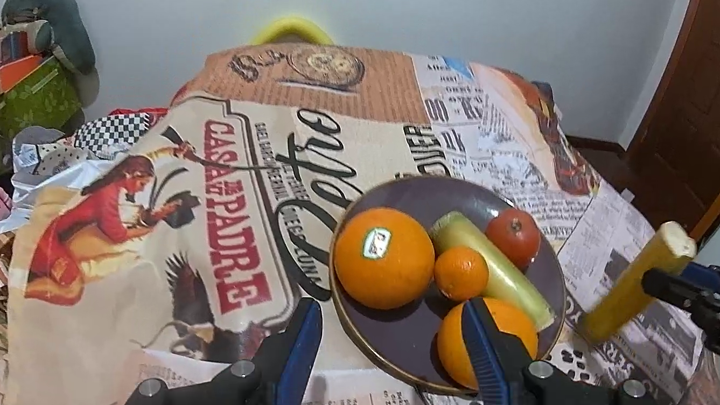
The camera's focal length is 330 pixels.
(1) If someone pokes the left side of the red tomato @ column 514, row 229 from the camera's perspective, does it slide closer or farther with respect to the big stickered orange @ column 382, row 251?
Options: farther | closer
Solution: farther
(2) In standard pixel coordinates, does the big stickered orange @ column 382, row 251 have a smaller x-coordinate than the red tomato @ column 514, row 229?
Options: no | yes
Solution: yes
